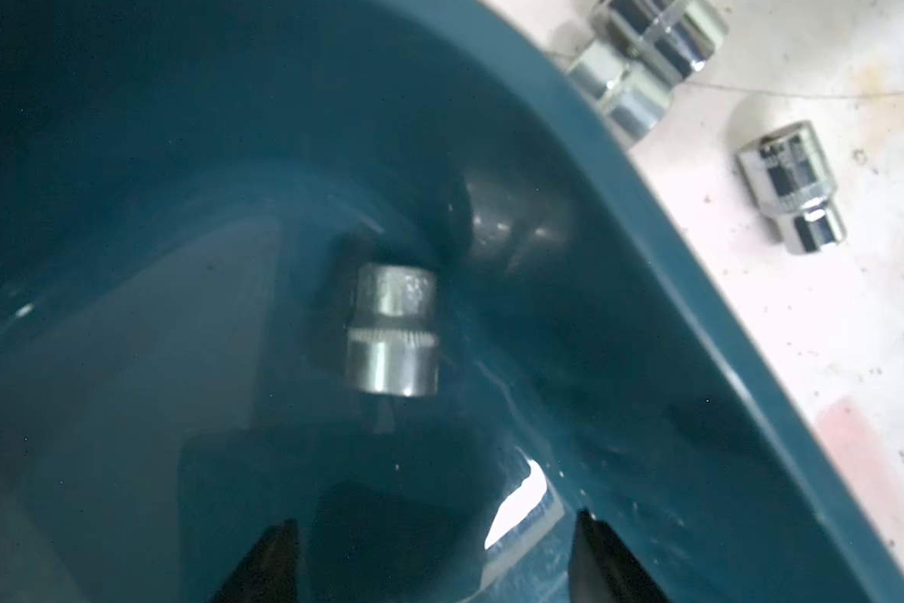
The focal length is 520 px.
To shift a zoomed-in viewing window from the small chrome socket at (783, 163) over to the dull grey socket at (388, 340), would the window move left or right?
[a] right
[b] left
b
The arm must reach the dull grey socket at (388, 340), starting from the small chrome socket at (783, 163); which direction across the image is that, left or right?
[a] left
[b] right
a
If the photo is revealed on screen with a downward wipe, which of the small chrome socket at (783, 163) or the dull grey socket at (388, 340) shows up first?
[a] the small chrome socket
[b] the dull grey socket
a
